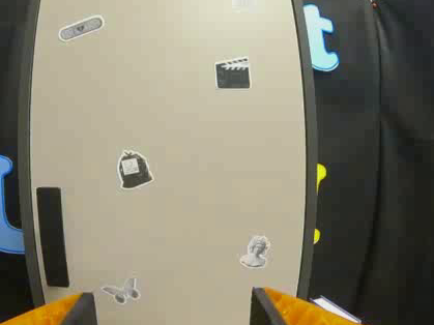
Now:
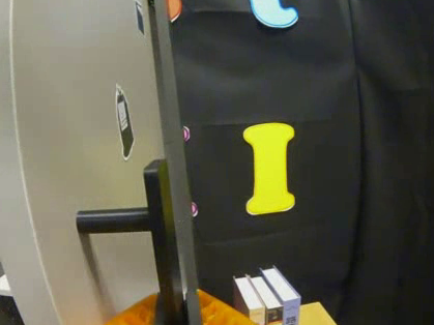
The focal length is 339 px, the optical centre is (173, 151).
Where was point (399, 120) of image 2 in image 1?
[415, 165]
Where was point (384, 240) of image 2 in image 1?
[390, 273]
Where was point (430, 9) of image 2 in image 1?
out of view
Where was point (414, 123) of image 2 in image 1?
[430, 169]
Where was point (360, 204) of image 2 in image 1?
[370, 239]
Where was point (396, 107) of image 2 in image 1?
[414, 153]
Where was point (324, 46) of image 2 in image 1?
[355, 92]
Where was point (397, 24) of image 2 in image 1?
[424, 78]
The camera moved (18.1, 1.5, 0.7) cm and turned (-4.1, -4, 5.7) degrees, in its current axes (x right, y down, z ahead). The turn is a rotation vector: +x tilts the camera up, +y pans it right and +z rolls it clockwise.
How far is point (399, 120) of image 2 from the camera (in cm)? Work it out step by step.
Same point in image 1: (415, 165)
Lens distortion: too large to triangulate
Depth ≈ 82.4 cm
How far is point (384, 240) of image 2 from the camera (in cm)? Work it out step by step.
Same point in image 1: (390, 273)
Lens distortion: too large to triangulate
Depth ≈ 88.1 cm
